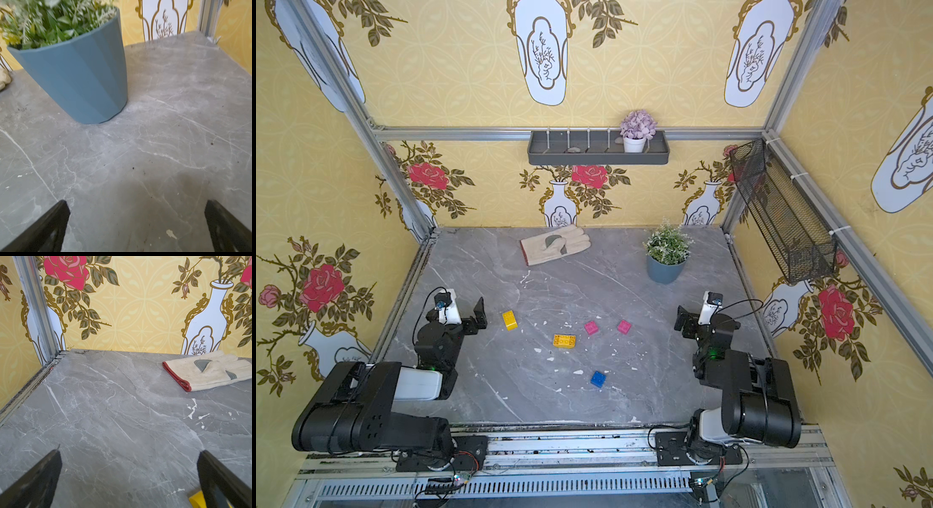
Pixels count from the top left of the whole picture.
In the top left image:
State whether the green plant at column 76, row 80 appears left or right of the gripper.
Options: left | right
left

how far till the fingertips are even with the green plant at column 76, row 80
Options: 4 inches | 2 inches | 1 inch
4 inches

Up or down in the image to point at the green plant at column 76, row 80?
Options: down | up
up

